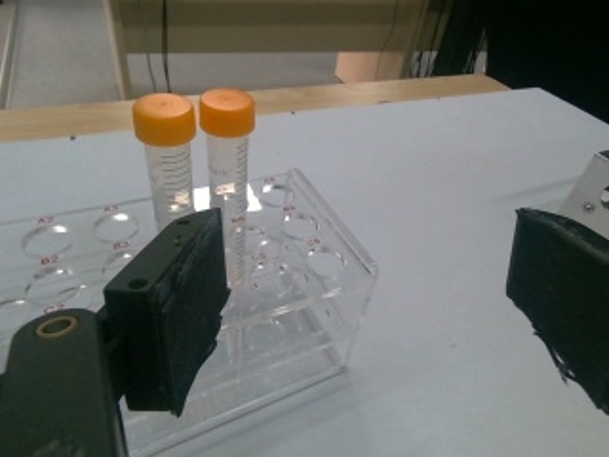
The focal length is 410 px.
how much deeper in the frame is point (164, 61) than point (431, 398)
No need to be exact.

125 cm

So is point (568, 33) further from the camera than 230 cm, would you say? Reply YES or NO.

NO

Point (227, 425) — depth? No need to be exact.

19 cm

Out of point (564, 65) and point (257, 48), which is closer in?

point (564, 65)

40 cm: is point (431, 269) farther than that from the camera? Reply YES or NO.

NO

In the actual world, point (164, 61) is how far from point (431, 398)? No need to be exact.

151 cm

